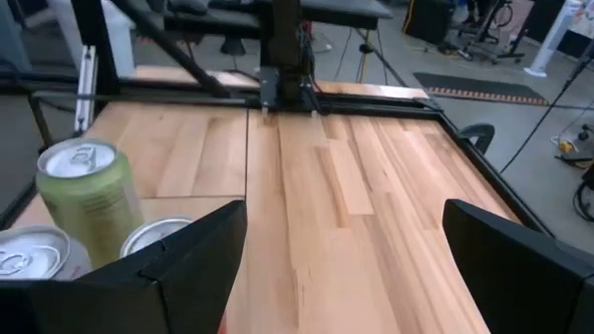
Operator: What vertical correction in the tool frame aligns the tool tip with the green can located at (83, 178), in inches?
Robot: 2 in down
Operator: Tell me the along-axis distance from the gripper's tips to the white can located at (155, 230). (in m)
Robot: 0.09 m
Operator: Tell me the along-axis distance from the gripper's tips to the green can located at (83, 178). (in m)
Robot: 0.13 m
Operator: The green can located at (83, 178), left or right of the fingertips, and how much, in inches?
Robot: 8 in to the left
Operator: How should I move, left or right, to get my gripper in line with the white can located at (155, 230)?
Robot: left
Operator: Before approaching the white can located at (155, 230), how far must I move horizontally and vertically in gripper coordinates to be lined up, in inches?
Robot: 5 in to the left, 3 in down
